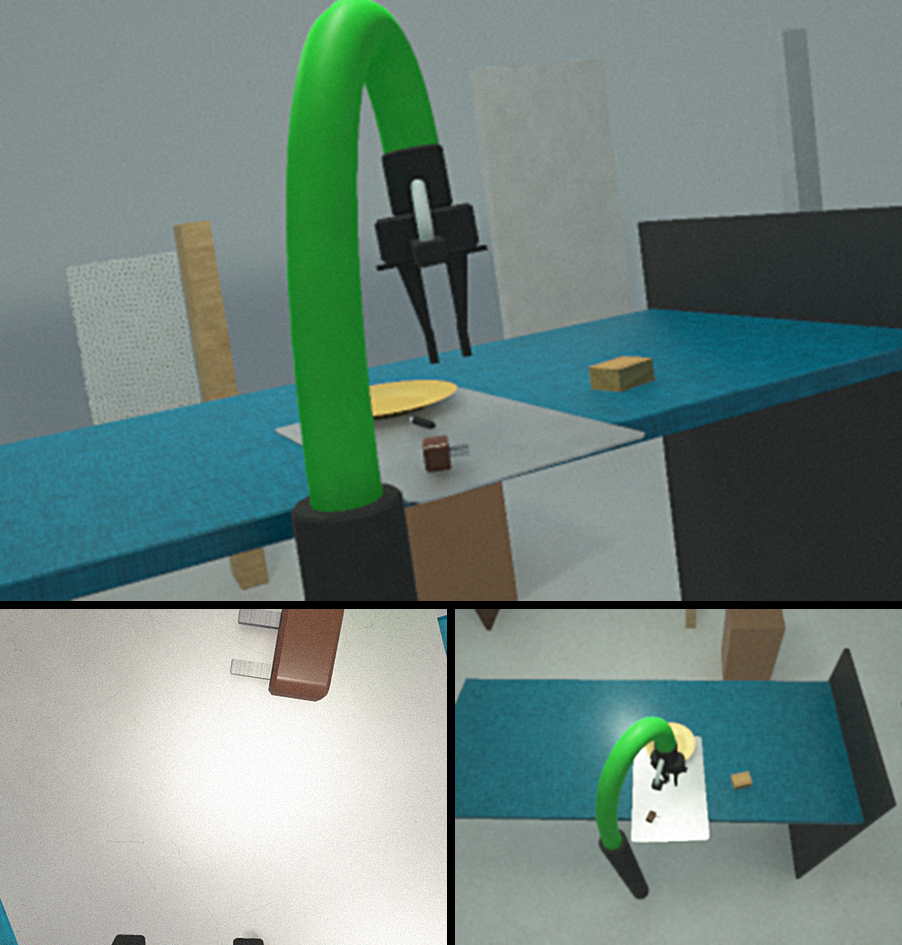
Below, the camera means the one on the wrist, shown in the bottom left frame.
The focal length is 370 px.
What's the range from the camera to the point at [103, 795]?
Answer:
Roughly 19.1 centimetres from the viewpoint.
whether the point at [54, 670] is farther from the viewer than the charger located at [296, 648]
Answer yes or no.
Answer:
yes
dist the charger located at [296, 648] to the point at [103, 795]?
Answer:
roughly 11.7 centimetres
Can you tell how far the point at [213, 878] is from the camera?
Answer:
Close to 19.4 centimetres.
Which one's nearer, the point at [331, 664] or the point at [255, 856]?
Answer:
The nearer one is the point at [331, 664].
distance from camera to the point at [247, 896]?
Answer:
It's about 19.4 centimetres away.
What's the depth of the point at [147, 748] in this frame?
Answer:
The camera is 18.7 centimetres from the point at [147, 748].
